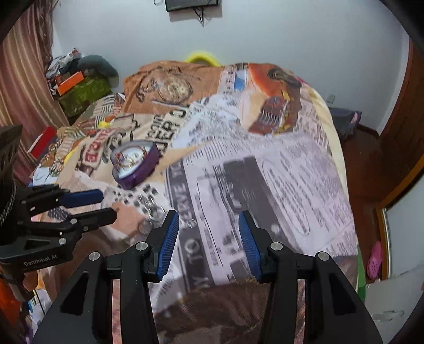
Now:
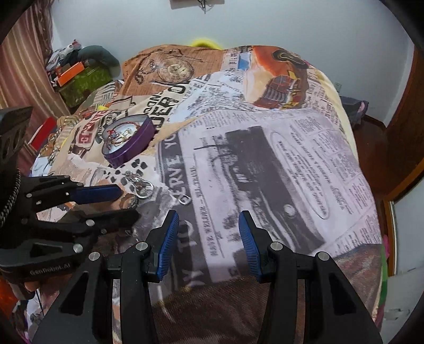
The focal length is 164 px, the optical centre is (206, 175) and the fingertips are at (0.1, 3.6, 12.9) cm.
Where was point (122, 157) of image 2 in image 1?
[132, 180]
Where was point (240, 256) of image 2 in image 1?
[236, 265]
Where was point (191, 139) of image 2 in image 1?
[195, 170]
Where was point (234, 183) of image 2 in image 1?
[231, 208]
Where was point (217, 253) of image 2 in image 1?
[218, 264]
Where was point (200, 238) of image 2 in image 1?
[205, 252]
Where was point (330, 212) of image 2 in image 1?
[310, 230]
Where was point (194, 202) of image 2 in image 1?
[199, 224]
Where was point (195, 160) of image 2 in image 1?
[198, 189]
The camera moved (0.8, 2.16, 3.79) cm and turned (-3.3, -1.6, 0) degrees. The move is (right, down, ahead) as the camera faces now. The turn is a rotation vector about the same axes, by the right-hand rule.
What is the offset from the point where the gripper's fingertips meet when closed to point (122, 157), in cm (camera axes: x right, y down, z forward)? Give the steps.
In image 1: (132, 180)
Lens distortion: too large to triangulate
Estimated depth ≈ 22.1 cm
Right of the camera ≈ -12.7 cm
Down from the camera ≈ -2.7 cm
Offset = (right, down, depth) - fingertips = (-12.7, -2.7, 22.1) - (0.1, 3.6, 12.9) = (-12.8, -6.3, 9.2) cm
Would the fingertips close on that exact spot? no
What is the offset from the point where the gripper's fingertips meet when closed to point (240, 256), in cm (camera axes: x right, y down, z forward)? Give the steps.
In image 1: (236, 265)
Lens distortion: too large to triangulate
Estimated depth ≈ 11.2 cm
Right of the camera ≈ 2.6 cm
Down from the camera ≈ 6.2 cm
Offset = (right, down, depth) - fingertips = (2.6, 6.2, 11.2) - (0.1, 3.6, 12.9) = (2.5, 2.6, -1.7) cm
Would the fingertips close on that exact spot? no
